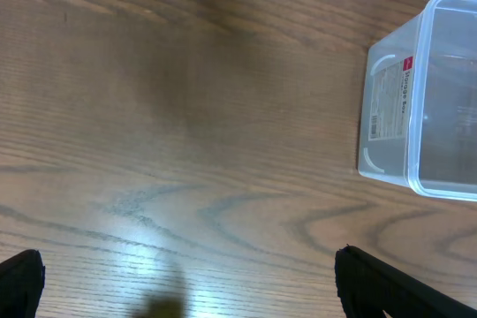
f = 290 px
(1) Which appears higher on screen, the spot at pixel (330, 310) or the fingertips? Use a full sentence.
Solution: In the shot, the fingertips appear higher than the spot at pixel (330, 310).
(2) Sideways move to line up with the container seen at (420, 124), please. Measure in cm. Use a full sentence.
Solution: To be in line with the container, the fingertips should slide 19.5 cm right.
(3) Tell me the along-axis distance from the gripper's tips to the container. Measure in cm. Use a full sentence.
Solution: The along-axis distance from the fingertips to the container works out to 16.8 cm.
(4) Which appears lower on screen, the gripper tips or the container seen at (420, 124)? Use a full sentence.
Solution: The gripper tips are lower in the photo.
